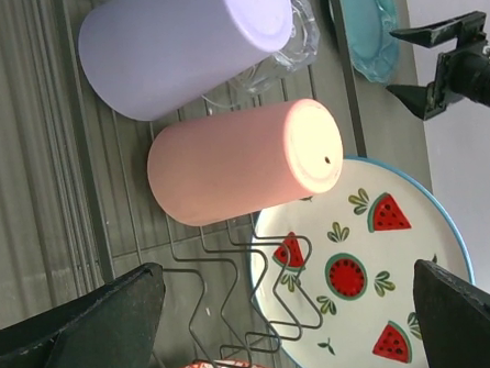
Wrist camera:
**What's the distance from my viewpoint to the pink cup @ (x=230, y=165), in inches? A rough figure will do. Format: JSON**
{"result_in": 11}

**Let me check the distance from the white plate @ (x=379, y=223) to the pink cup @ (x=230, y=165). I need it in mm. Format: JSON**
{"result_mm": 136}

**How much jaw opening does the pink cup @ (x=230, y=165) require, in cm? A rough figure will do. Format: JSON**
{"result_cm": 7}

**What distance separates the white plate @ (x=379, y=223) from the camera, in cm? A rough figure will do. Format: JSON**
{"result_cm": 34}

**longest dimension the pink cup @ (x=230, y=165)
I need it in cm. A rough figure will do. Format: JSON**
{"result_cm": 14}

